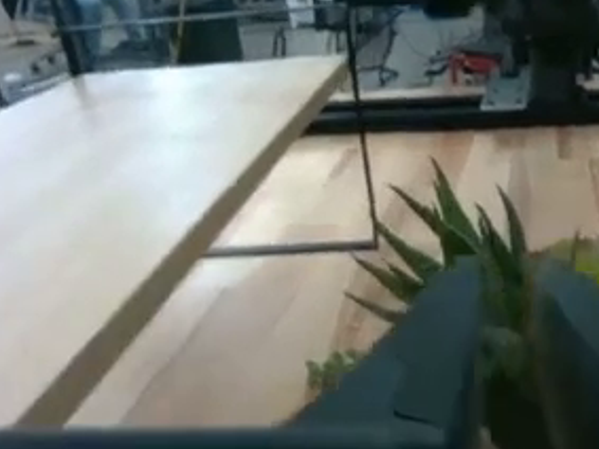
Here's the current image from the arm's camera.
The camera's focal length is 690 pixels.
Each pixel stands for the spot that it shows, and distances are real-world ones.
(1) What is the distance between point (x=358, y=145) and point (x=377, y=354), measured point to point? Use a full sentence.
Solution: As the crow flies, point (x=358, y=145) to point (x=377, y=354) is 28.6 inches.
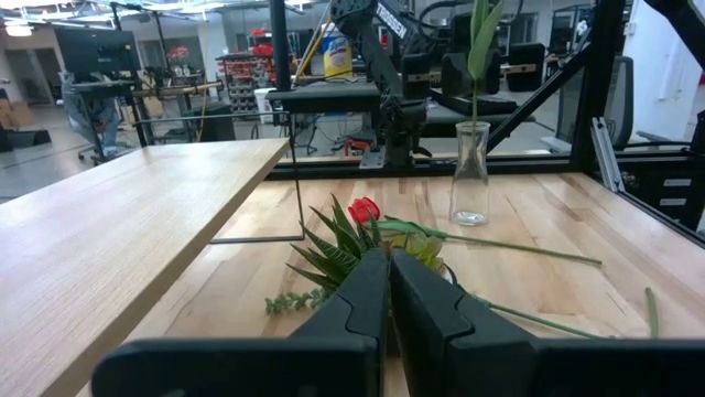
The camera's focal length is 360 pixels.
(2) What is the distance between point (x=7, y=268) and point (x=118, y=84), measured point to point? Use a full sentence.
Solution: As the crow flies, point (x=7, y=268) to point (x=118, y=84) is 145.2 inches.
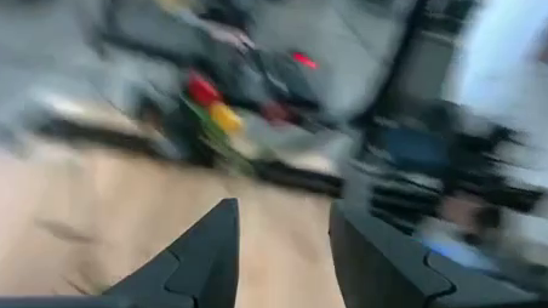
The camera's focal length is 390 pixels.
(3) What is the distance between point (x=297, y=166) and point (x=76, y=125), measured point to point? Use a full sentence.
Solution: As the crow flies, point (x=297, y=166) to point (x=76, y=125) is 18.8 inches.
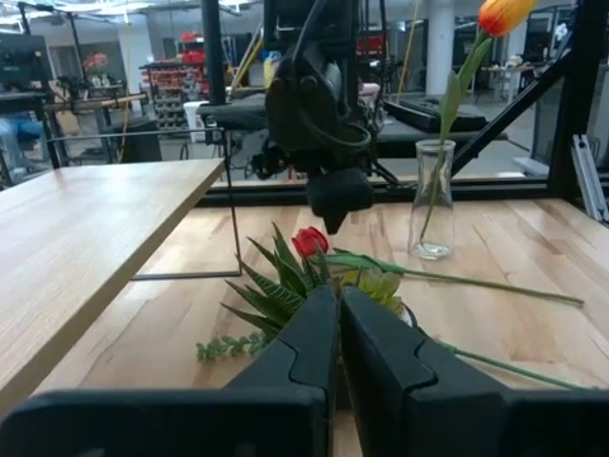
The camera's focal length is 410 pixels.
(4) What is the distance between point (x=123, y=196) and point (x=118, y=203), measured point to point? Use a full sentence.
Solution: As the crow flies, point (x=123, y=196) to point (x=118, y=203) is 0.8 inches.
